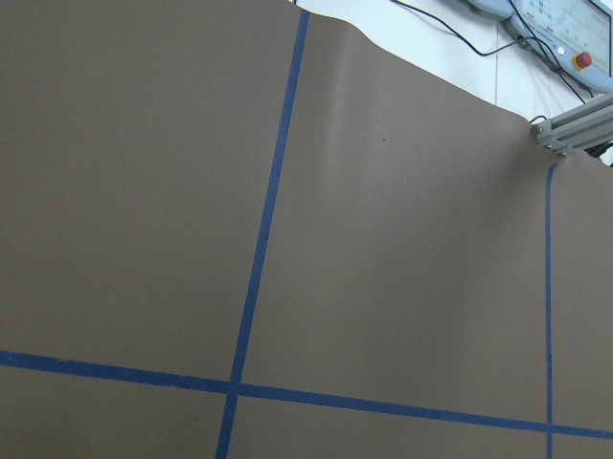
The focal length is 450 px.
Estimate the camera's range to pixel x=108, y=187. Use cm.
about 36.3 cm

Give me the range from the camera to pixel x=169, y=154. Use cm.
about 39.0 cm

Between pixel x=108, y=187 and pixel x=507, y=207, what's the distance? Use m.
about 0.471 m

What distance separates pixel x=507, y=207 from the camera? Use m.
about 0.575 m

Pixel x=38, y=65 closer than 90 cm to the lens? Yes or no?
yes

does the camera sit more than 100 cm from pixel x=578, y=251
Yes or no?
no

